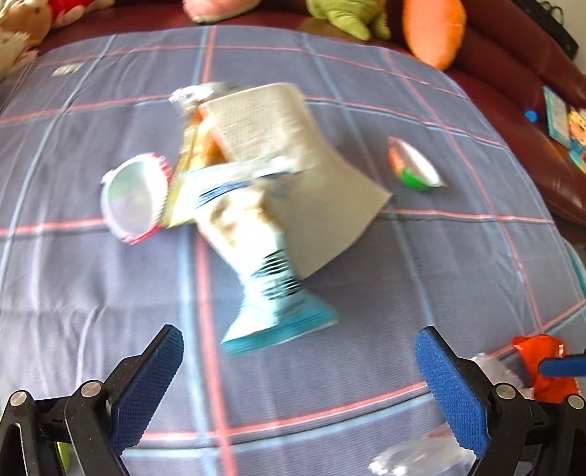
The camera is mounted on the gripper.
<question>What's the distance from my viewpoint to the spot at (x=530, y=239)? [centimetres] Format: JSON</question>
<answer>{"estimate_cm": 30.8}</answer>
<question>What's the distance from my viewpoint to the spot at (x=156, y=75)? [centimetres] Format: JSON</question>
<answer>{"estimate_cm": 30.0}</answer>
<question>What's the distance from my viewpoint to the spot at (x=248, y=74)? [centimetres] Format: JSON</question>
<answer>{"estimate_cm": 33.3}</answer>
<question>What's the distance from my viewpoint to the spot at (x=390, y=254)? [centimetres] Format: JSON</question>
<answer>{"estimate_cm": 23.3}</answer>
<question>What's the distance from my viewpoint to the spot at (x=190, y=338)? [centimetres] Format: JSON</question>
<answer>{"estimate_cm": 16.5}</answer>
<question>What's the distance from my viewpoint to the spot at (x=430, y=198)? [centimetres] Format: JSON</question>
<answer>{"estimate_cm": 28.5}</answer>
